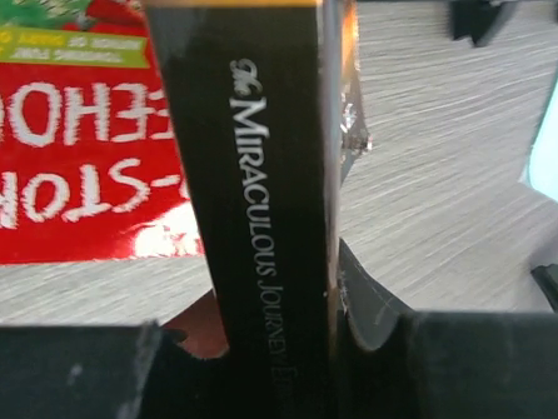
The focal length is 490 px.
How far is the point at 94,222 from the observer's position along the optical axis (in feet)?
0.470

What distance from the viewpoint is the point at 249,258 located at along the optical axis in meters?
0.063

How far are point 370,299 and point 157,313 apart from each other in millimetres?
141

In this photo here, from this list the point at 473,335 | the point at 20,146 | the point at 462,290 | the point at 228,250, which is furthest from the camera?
the point at 462,290

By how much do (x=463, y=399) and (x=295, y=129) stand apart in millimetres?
29

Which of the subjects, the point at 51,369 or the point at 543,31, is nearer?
the point at 51,369

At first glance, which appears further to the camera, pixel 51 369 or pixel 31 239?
pixel 31 239

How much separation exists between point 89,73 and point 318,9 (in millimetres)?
105

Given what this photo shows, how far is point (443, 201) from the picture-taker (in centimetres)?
32.6

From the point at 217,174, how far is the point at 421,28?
0.238 m

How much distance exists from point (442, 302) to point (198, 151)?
1.149ft

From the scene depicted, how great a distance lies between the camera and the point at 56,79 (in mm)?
126

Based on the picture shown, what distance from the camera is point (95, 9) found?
0.410ft

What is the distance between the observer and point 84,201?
14.0 cm

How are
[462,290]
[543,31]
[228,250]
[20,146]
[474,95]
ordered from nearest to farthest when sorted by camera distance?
[228,250]
[20,146]
[474,95]
[543,31]
[462,290]

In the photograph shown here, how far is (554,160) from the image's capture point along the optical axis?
422 millimetres

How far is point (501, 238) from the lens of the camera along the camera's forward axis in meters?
0.401

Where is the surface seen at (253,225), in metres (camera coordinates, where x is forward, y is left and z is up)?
(0.060, 0.003, -0.002)

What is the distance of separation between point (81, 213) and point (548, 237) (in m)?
0.459

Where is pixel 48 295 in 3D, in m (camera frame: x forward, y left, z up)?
(0.180, 0.081, -0.030)

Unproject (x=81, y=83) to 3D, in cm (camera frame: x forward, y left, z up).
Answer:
(13.0, 5.1, 3.3)

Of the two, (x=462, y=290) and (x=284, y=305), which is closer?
(x=284, y=305)

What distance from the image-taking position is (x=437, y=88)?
11.13 inches
